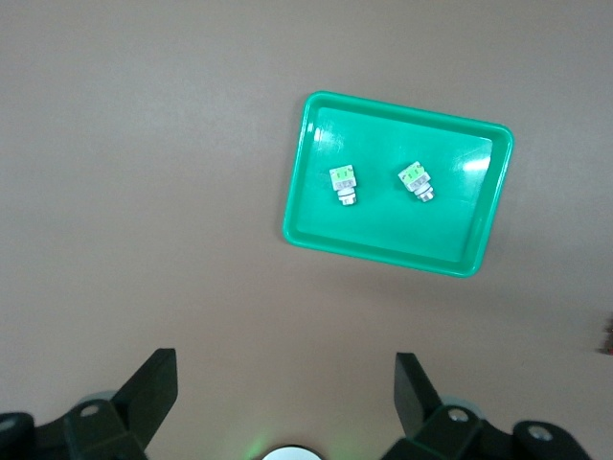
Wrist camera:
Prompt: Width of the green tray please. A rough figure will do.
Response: about 335 mm

